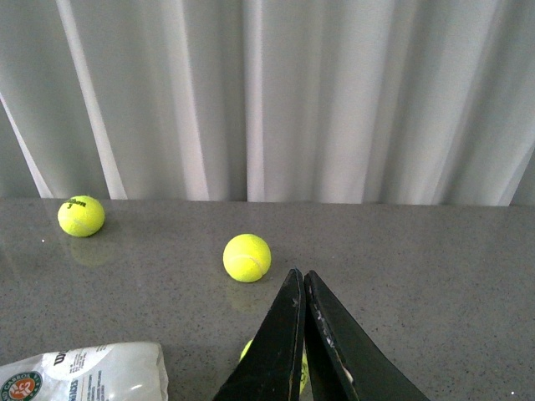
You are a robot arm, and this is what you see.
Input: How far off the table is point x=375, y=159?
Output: 91mm
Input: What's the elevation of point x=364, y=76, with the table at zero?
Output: 251mm
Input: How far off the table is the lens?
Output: 341mm
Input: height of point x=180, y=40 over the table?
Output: 300mm
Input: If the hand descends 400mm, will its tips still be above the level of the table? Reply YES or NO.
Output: NO
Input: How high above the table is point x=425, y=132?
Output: 152mm
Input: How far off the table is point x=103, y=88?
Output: 226mm
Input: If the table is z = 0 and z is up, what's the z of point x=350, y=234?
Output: 0mm
